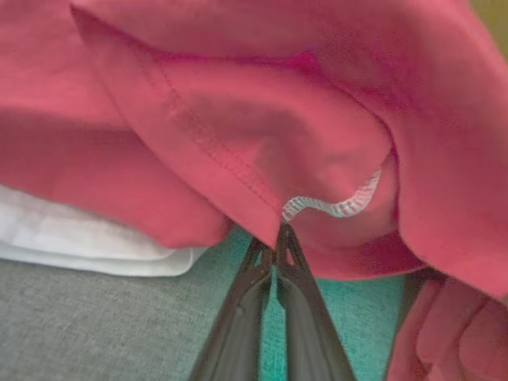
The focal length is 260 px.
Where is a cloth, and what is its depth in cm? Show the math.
Location: (22, 228)
Edge pixels: (73, 268), (82, 210)
Apparent size = sqrt((82 - 73)^2 + (268 - 210)^2) = 59 px
Physical size ≈ 2.1 cm
Distance from the camera = focal length * physical size / apparent size = 260 * 2.1 / 59 = 9.3 cm
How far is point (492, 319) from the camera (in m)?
0.11
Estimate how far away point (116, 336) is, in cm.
8.6
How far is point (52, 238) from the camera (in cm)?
8.9
